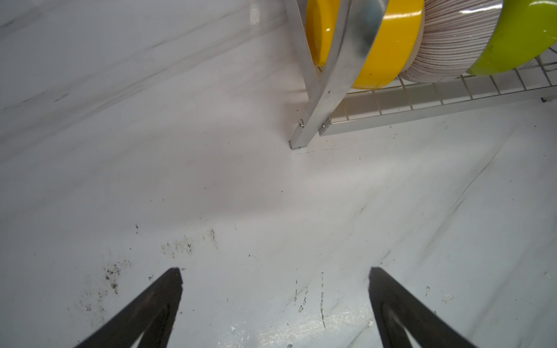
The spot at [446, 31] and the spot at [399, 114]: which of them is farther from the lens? spot at [399, 114]
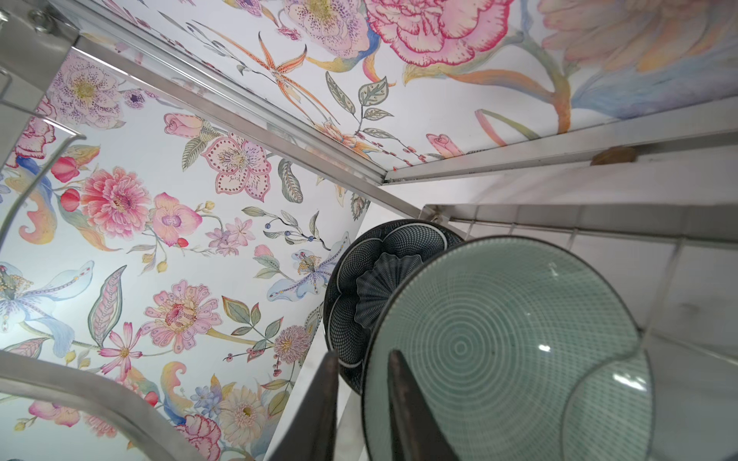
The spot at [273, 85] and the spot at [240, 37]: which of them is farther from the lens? spot at [273, 85]
